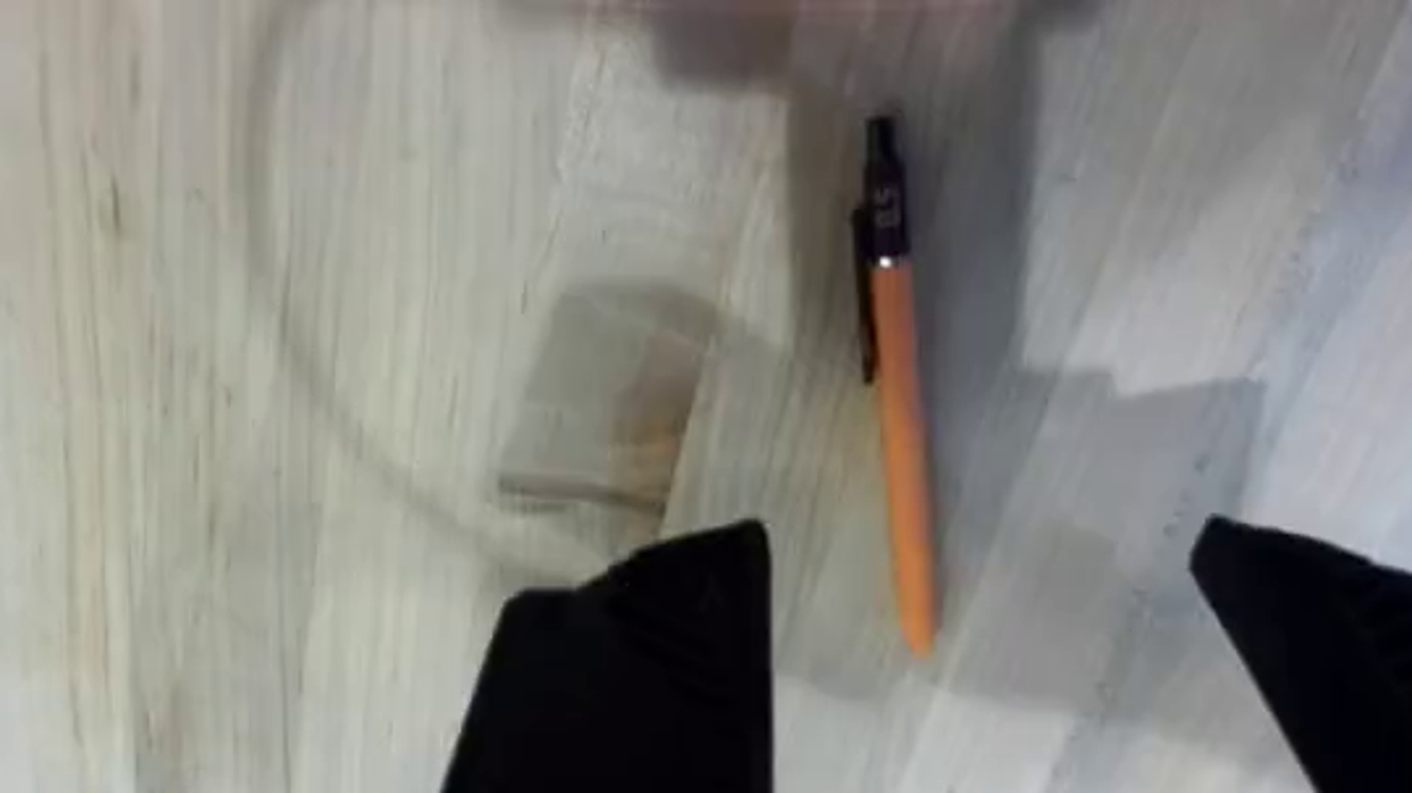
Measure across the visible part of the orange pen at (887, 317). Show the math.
Real span: about 14.2 cm
Edges: (872, 122), (913, 649)
Span in pixels = sqrt((913 - 872)^2 + (649 - 122)^2) = 529 px
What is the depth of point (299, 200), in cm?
23.2
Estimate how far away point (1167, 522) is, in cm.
26.8
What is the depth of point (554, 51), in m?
0.221
